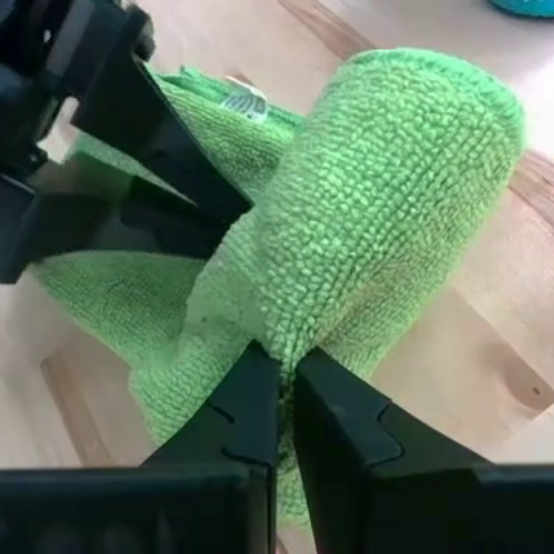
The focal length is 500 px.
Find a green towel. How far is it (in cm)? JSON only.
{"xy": [374, 177], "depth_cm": 9.6}
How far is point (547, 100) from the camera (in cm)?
16.1
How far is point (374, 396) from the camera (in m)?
0.077
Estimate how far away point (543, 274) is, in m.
0.143
